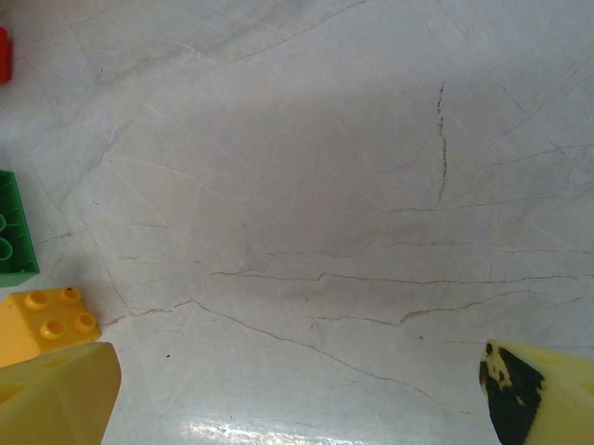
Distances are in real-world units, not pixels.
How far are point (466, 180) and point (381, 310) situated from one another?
57 millimetres

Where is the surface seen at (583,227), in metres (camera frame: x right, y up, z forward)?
(0.096, -0.001, 0.119)

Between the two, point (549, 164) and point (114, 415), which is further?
point (114, 415)

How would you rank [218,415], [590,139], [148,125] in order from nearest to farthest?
[590,139] < [218,415] < [148,125]

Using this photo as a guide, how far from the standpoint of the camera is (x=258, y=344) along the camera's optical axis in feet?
0.50

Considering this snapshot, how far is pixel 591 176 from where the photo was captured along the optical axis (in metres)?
0.12

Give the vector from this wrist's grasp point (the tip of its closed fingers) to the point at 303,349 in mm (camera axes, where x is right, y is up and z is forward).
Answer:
(3, -16, 53)

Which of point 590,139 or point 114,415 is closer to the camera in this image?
point 590,139

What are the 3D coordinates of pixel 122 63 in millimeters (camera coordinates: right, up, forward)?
(-88, 83, 188)

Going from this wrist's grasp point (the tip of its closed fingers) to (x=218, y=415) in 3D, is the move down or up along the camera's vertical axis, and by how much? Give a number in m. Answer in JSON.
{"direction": "down", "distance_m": 0.048}

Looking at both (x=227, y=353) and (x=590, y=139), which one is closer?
(x=590, y=139)

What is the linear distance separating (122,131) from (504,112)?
0.563 feet

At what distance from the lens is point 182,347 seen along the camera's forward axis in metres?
0.16

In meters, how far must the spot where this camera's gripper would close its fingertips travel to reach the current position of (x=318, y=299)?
0.05

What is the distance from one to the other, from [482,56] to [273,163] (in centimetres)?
8.9

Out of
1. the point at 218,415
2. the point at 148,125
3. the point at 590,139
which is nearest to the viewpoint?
the point at 590,139

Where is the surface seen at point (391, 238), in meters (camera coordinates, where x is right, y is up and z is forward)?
(0.037, -0.006, 0.139)

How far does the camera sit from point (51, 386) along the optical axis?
0.228 ft

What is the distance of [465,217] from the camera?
13.1cm

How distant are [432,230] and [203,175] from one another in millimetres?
101

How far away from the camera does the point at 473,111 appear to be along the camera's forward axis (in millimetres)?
132

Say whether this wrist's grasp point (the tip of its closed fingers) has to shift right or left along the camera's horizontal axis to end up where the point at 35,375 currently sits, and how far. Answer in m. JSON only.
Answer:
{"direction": "left", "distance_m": 0.053}

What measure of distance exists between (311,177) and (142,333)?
0.355 feet

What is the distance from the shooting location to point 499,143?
12.9 centimetres

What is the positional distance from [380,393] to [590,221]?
93mm

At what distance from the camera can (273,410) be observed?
148 mm

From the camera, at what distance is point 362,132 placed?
5.71 inches
